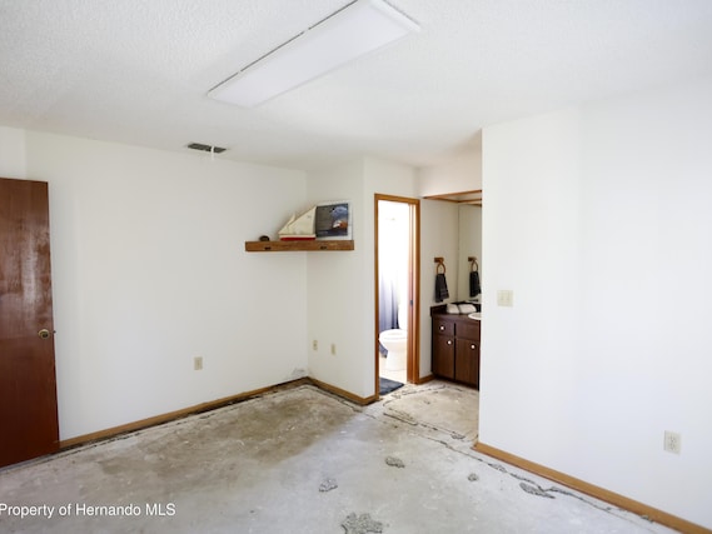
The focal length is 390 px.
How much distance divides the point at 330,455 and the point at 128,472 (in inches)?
53.0

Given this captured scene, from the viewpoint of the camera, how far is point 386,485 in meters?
2.41

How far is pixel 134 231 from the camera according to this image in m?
3.14

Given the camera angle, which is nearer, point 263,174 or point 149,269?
point 149,269

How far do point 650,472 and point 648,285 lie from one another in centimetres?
102

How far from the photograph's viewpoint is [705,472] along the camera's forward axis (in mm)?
2004

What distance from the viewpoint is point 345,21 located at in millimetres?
1426

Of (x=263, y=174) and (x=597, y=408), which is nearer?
(x=597, y=408)

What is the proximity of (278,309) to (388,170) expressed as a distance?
184cm

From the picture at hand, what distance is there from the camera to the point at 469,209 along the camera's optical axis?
4762mm

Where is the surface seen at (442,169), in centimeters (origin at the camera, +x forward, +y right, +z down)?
(391, 87, -98)

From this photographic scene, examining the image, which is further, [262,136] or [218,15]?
[262,136]

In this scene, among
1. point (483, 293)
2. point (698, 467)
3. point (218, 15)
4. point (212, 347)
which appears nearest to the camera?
point (218, 15)

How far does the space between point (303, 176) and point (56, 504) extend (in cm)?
336

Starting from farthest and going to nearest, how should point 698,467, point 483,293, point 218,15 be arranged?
point 483,293
point 698,467
point 218,15

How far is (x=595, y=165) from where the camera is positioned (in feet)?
7.59

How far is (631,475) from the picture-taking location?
7.28 feet

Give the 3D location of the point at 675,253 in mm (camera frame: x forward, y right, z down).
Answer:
(2070, 1679, -72)

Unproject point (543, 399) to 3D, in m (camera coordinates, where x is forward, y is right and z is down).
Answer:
(2.54, 1.22, 0.86)

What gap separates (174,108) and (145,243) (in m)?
1.34

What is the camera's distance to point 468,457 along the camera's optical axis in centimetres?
275

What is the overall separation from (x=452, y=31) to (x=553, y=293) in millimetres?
1707

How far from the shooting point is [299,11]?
140 cm
